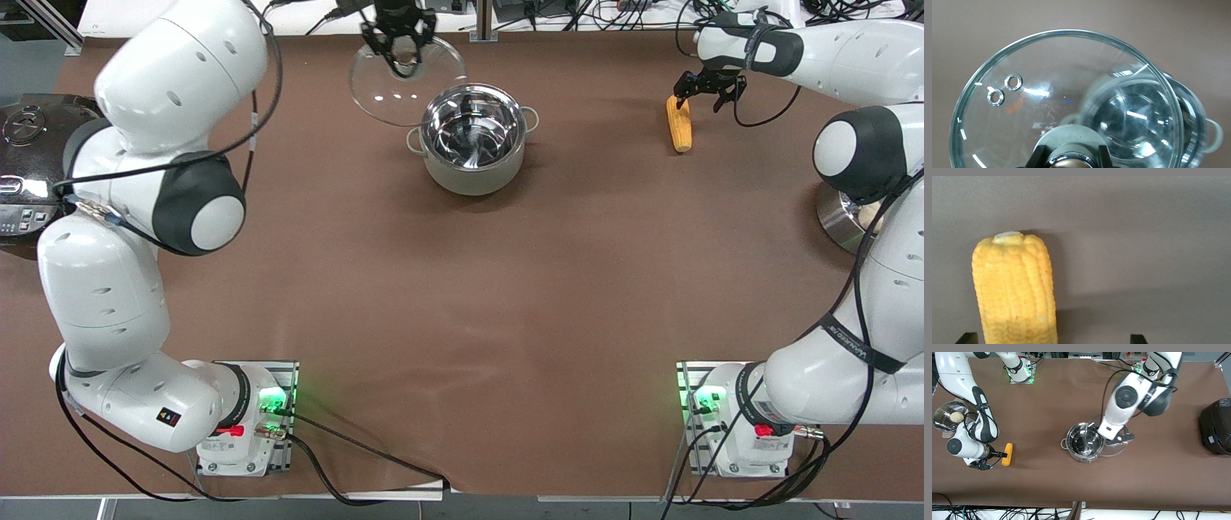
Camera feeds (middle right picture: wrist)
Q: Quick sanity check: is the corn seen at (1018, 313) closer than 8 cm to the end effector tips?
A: Yes.
